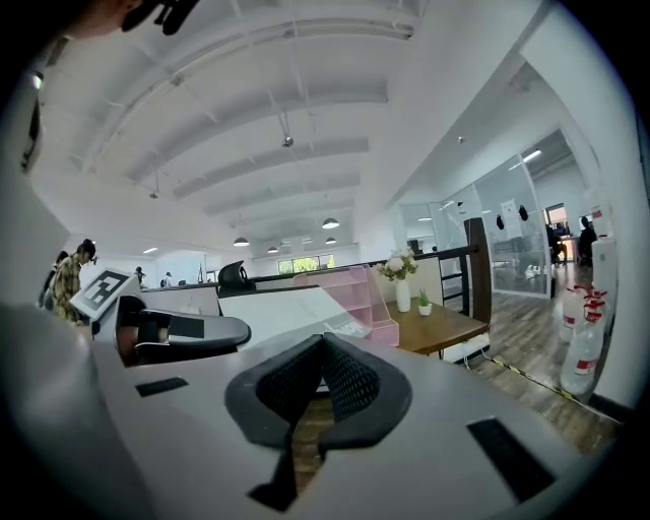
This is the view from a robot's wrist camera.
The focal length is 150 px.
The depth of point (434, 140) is 122.1cm.
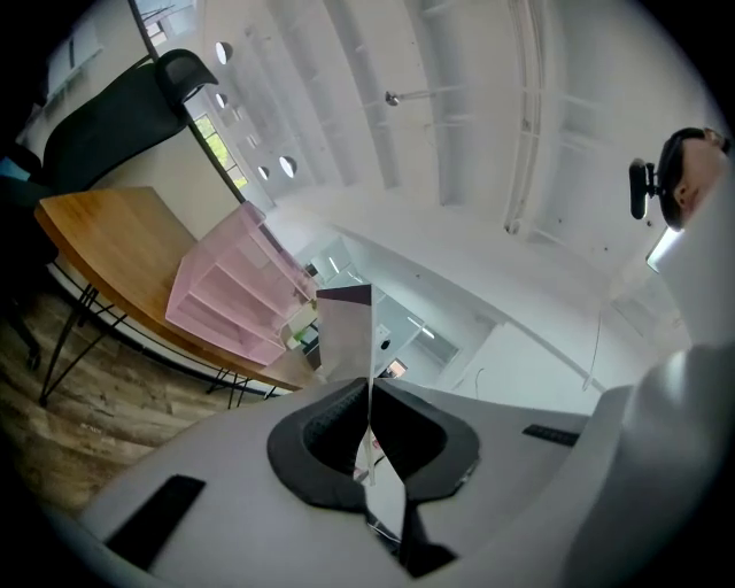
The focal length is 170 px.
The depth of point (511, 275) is 160.2cm.
